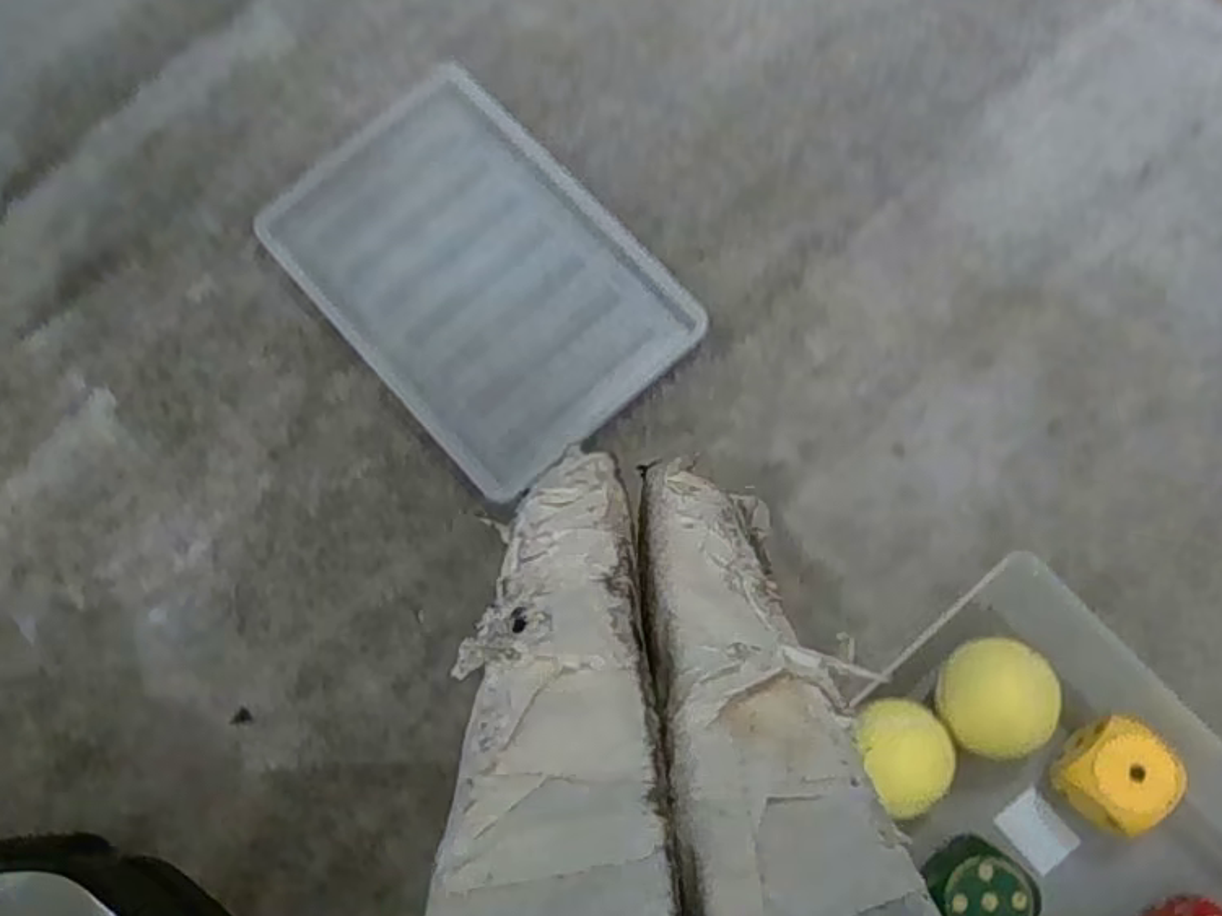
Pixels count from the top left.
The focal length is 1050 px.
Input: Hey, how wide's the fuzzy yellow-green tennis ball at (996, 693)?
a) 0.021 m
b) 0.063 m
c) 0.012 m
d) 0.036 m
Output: b)
